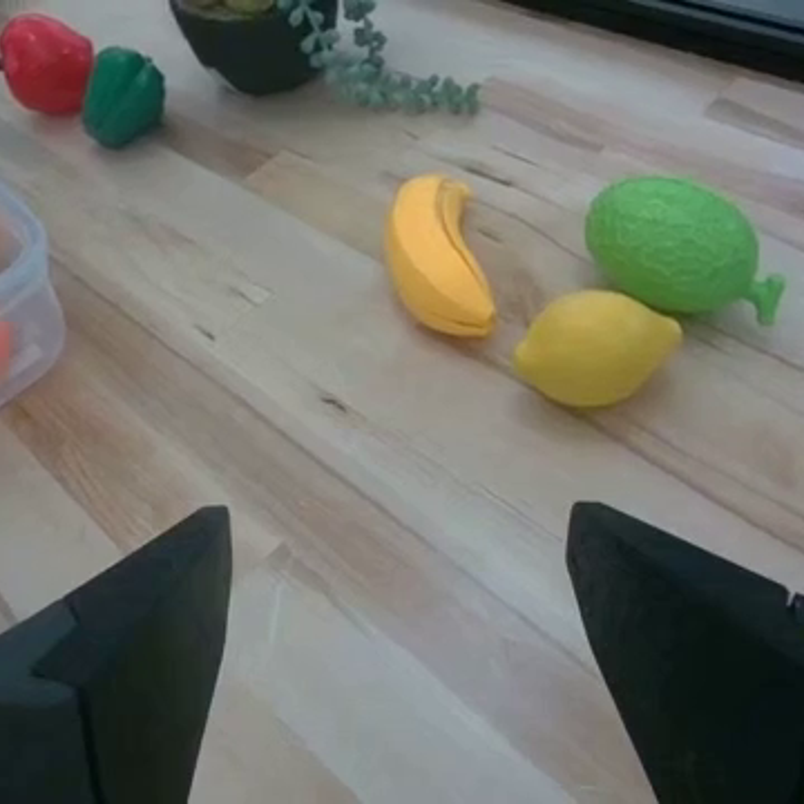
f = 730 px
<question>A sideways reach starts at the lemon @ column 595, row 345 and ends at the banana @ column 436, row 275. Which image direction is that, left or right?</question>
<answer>Left.</answer>
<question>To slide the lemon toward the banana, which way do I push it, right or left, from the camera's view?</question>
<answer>Left.</answer>
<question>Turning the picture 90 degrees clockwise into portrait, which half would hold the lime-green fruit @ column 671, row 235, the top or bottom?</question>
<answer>Bottom.</answer>
